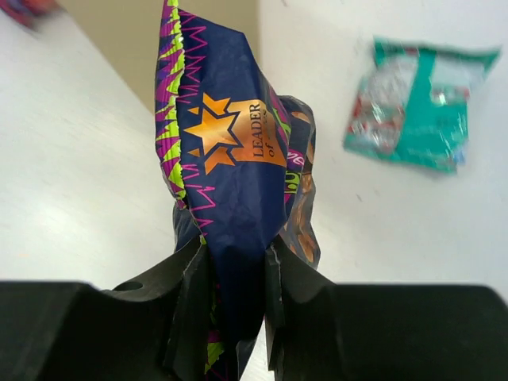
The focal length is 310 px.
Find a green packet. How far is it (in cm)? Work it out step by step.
Location: (409, 113)
Endpoints: (402, 162), (436, 47)
Span in pixels = √((436 - 402)² + (162 - 47)²) = 120 px
Real span ≈ 13.9 cm
Distance from the camera = focal length · real span / span in pixels = 310 · 13.9 / 120 = 35.9 cm
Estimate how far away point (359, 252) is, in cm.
34.1
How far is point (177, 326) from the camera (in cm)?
6.8
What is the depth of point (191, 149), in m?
0.113
